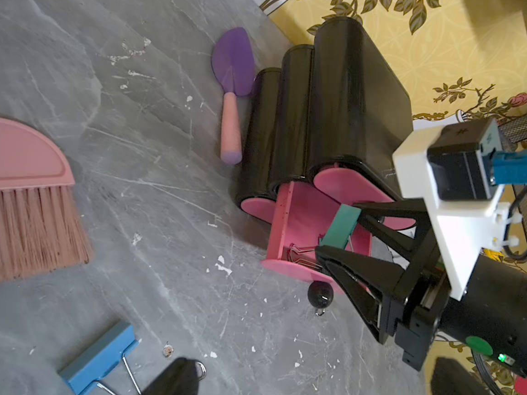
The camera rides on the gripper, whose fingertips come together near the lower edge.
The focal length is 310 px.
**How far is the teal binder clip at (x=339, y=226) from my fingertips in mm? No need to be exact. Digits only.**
166

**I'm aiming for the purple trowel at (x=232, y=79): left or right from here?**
left

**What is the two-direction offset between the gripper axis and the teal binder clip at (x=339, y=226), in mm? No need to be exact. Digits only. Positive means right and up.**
[25, -45]

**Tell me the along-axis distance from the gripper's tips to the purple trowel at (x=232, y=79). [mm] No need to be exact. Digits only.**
396

